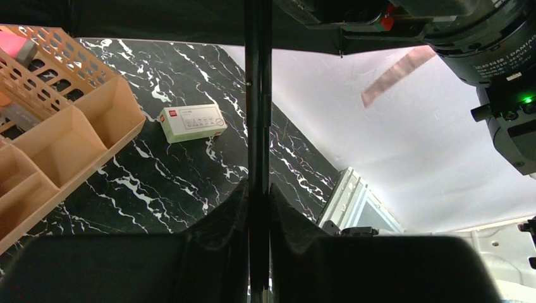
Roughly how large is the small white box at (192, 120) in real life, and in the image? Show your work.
True size ≈ 11.3 cm
Edges: (162, 126), (221, 116)
Apparent size = √((221 - 162)² + (126 - 116)²) = 60 px
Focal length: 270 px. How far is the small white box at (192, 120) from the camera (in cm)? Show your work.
Depth = focal length × true size / apparent size = 270 × 11.3 / 60 = 50.9 cm
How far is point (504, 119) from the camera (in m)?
0.183
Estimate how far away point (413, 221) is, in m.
0.738
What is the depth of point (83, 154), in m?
0.389
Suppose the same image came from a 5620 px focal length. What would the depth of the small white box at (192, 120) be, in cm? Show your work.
Depth = focal length × true size / apparent size = 5620 × 11.3 / 60 = 1058.4 cm
